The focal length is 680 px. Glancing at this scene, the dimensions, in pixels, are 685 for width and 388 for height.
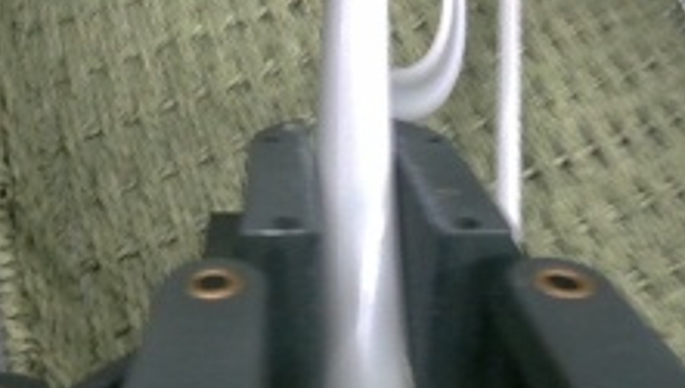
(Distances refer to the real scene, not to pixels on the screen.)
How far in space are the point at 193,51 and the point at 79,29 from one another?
0.047m

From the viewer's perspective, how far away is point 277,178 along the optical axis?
9.2 centimetres

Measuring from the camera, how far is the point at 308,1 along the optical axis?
0.261 meters

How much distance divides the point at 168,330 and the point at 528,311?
0.035 metres

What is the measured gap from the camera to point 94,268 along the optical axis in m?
0.211

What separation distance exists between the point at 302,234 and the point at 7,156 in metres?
0.117

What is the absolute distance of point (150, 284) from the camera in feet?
0.692

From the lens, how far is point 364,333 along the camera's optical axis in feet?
0.290

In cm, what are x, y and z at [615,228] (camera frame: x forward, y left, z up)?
(23.0, -8.9, -1.1)

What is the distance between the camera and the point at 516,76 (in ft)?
0.806

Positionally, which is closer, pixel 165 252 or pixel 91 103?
pixel 165 252

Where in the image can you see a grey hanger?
(364, 225)

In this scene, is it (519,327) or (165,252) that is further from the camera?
(165,252)

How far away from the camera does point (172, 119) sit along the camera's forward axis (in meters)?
0.235

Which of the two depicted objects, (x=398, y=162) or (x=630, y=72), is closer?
(x=398, y=162)

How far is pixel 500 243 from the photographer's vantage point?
8.0 centimetres

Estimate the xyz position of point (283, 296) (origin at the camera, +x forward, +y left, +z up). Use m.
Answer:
(0.080, 0.007, -0.012)

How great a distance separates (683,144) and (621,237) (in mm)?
46
